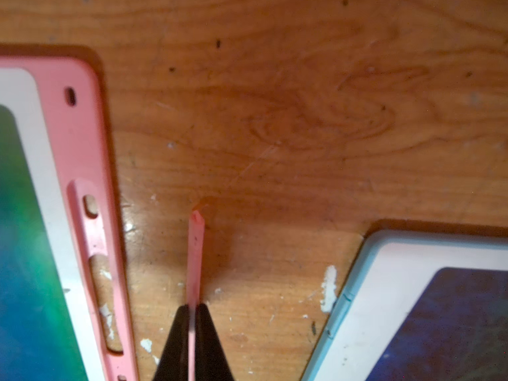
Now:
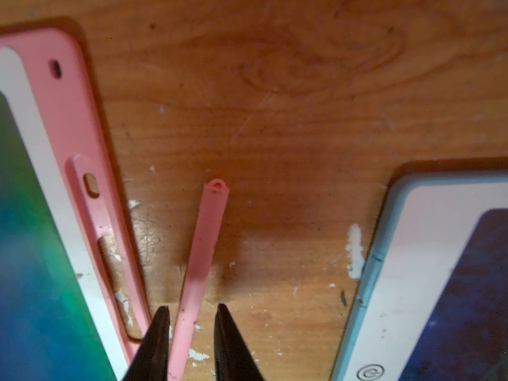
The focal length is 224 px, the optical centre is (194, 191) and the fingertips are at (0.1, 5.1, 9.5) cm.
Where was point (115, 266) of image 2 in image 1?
[103, 282]
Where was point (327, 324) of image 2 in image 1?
[297, 349]
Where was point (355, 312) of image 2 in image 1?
[323, 341]
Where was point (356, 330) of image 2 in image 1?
[321, 357]
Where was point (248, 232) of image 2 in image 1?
[236, 263]
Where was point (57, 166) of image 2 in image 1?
[59, 185]
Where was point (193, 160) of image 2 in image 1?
[194, 194]
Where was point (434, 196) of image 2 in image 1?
[401, 250]
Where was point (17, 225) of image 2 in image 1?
[7, 236]
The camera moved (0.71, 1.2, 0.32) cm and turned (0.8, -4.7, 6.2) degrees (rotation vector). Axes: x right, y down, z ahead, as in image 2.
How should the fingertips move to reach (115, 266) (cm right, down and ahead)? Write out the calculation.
Match in image 1: (103, 282)
Lens distortion: small
Corrected for the turn = (103, 282) rotated by (-0.8, 4.7, -6.2) degrees = (133, 291)
Parallax in y = 291 - 266 = 25 px
Pixels from centre = 291 - 191 = 100 px
Depth = (focal length × move down - pixels from centre × move ahead) / parallax = (224 × 1.2 - 100 × 0.32) / 25 = (268.8 - 32) / 25 = 236.8 / 25 = 9.5 cm
Right of the camera ≈ -3.3 cm
Down from the camera ≈ 2.9 cm
Offset = (right, down, depth) - fingertips = (-3.3, 2.9, 9.5) - (0.1, 5.1, 9.5) = (-3.4, -2.2, 0.0) cm
Between the fingers? no
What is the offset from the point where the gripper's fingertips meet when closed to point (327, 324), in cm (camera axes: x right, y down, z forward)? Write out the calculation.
Match in image 1: (297, 349)
Lens distortion: small, but non-square pixels can throw off triangulation
Estimated depth ≈ 10.7 cm
Right of the camera ≈ 6.4 cm
Down from the camera ≈ 5.9 cm
Offset = (right, down, depth) - fingertips = (6.4, 5.9, 10.7) - (0.1, 5.1, 9.5) = (6.3, 0.8, 1.2) cm
Between the fingers? no
